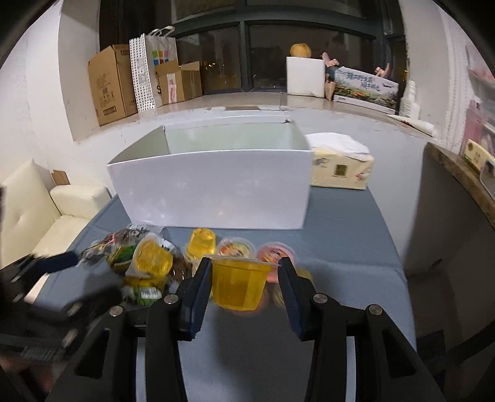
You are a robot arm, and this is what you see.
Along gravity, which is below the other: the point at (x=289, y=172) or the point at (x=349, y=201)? the point at (x=349, y=201)
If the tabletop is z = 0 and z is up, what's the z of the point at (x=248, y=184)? 3.0in
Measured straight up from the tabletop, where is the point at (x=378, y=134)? 3.5in
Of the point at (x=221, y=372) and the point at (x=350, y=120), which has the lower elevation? the point at (x=221, y=372)
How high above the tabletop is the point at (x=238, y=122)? 4.1in
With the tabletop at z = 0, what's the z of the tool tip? 3.3in
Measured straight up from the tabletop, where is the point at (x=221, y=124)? 4.0in
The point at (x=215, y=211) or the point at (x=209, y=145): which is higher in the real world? the point at (x=209, y=145)
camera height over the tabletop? 7.7in
